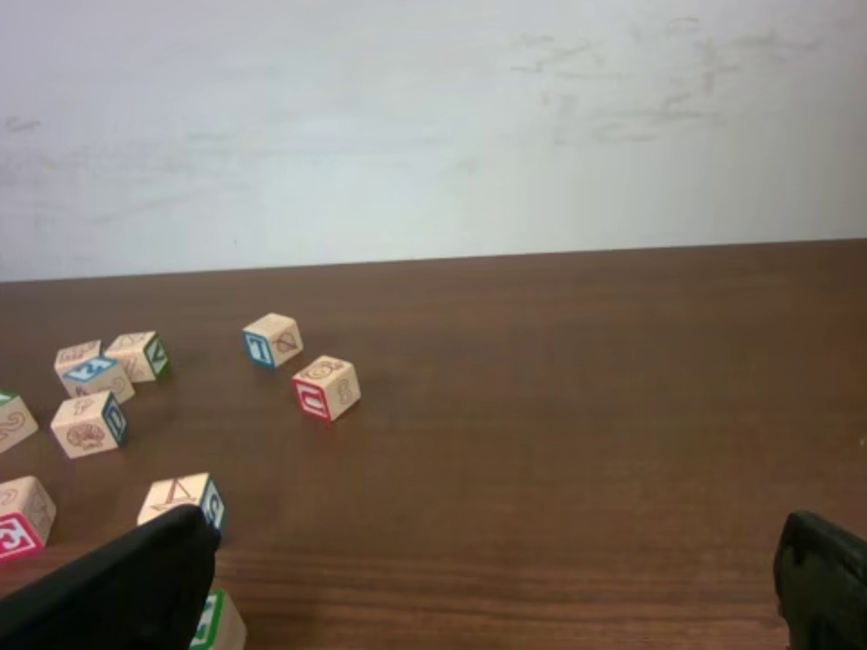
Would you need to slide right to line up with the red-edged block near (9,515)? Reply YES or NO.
NO
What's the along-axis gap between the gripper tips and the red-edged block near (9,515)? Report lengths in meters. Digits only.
0.165
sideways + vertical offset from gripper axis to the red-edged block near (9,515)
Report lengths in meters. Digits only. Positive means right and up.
-0.258, -0.151
